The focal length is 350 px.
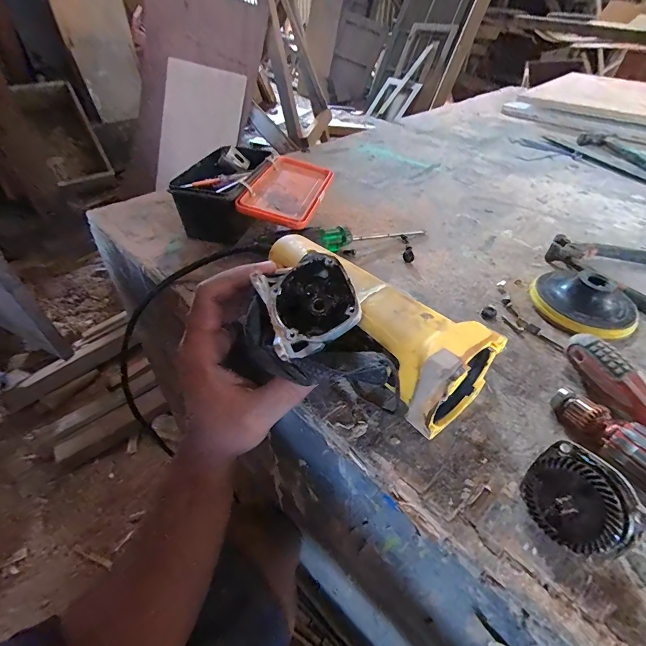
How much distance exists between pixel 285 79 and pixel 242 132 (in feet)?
0.988

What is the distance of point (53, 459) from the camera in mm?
938

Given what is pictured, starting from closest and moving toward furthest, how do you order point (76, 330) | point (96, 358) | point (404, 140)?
point (404, 140) → point (96, 358) → point (76, 330)

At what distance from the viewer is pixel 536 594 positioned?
18.0 cm

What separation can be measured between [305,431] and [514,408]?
0.516ft

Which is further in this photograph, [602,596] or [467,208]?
[467,208]

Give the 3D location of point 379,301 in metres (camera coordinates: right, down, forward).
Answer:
(0.041, -0.016, 0.251)

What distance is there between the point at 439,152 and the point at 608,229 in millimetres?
325

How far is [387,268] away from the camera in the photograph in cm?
38.6

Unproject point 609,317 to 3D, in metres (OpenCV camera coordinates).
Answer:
(0.262, -0.005, 0.321)

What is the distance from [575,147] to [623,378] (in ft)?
2.243

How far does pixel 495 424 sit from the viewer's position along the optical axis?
0.250 m

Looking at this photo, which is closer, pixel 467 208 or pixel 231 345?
pixel 231 345

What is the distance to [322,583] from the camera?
531mm

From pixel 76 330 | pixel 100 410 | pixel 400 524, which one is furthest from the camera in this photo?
pixel 76 330

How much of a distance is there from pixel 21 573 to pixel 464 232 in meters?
1.159

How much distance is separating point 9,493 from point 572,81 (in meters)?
1.971

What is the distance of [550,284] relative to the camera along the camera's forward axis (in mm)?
354

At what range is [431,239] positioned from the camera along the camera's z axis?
1.415 feet

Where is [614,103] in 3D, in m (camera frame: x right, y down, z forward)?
(0.787, -0.594, 0.948)

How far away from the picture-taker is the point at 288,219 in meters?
0.359

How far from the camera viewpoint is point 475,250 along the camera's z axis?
42.2 cm

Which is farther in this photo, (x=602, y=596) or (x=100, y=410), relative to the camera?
(x=100, y=410)
